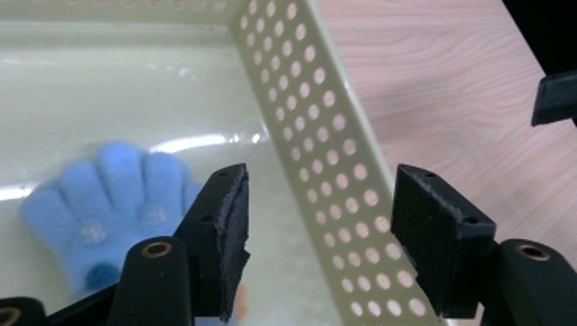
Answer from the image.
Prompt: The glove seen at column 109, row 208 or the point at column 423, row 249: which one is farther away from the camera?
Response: the glove seen at column 109, row 208

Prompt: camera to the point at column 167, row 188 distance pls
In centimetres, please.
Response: ~18.5 centimetres

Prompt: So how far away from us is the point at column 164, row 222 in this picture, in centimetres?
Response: ~17.3 centimetres

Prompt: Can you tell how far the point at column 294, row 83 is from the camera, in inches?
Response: ~8.5 inches

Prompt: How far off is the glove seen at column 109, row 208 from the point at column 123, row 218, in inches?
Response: ~0.3 inches

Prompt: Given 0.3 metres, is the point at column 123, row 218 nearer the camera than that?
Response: yes

